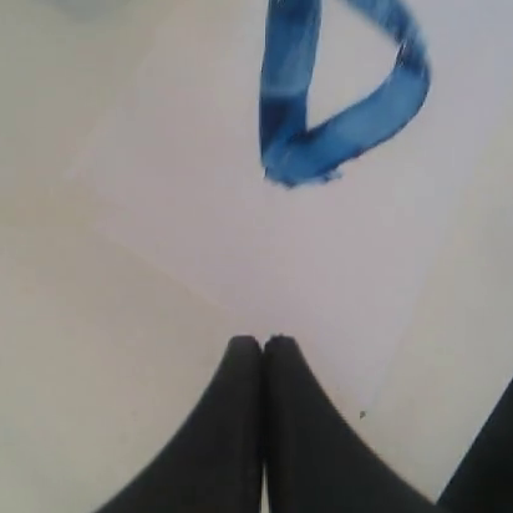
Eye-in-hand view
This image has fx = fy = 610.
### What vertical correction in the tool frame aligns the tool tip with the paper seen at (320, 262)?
7.2 cm down.

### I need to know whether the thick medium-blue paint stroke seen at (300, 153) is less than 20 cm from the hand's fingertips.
No.

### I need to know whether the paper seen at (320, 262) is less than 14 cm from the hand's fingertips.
No.

